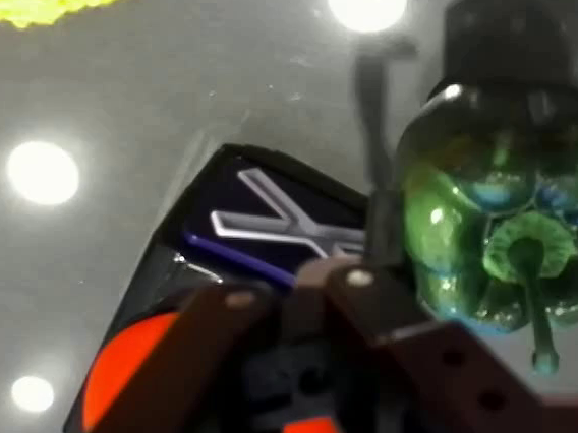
Find the depth of pixel (4, 377). I need it in cm.

roughly 40.9 centimeters

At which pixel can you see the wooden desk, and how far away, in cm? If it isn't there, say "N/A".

N/A

Locate the pepper and estimate the distance from the camera (cm). If it isn't there, say "N/A".

(514, 188), 21.6 centimeters

